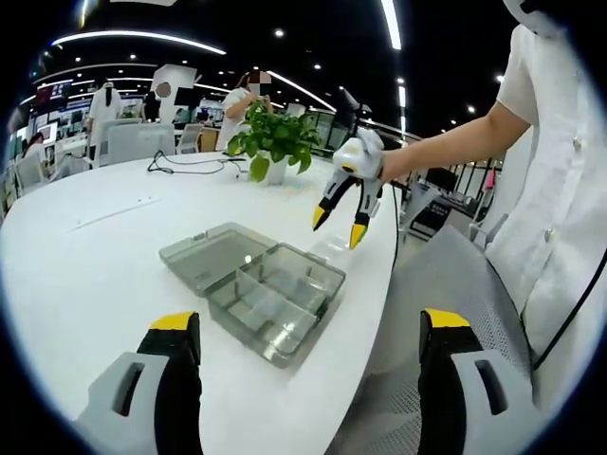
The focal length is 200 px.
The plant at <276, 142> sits 651 mm from the camera.
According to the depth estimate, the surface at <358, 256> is 435 mm from the camera.
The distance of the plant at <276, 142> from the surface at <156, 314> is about 627 mm.
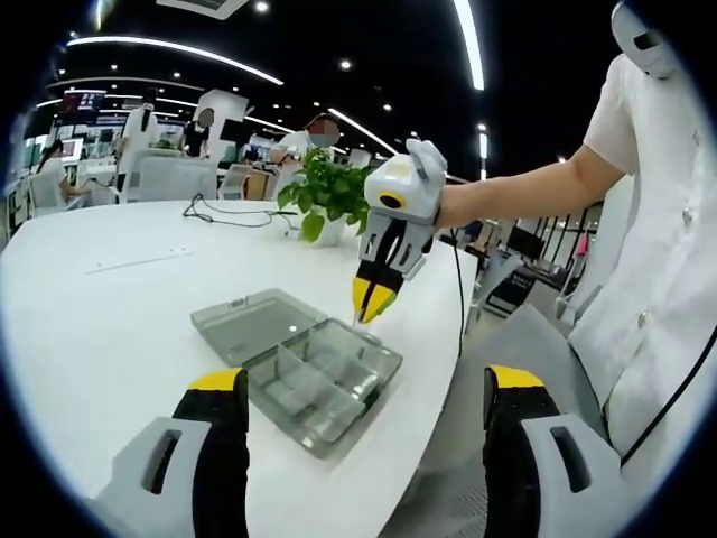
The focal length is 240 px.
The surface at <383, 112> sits 4188 mm from the camera.
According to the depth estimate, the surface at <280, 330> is 294 mm from the camera.
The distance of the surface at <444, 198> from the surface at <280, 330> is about 270 mm.
